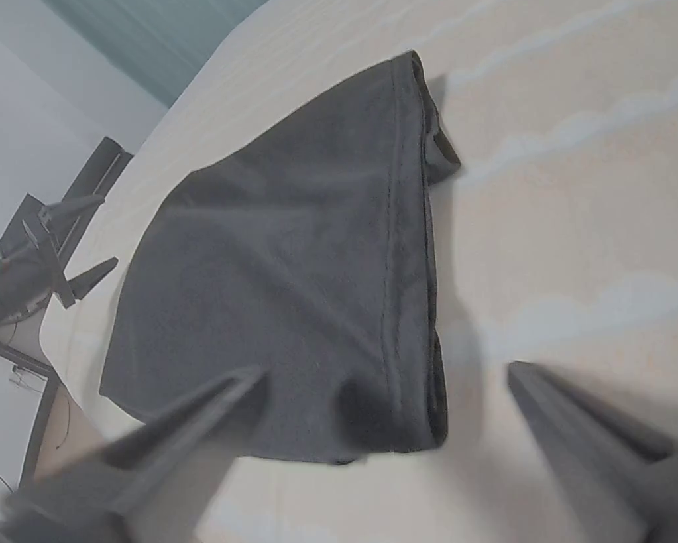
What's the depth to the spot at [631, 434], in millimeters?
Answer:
about 59 mm
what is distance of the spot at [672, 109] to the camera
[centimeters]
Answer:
about 8.6 cm
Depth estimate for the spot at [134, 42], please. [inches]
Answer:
about 69.4 in
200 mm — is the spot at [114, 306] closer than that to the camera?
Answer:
nope
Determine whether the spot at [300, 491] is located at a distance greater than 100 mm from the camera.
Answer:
yep
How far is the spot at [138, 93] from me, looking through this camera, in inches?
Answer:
about 84.6 in
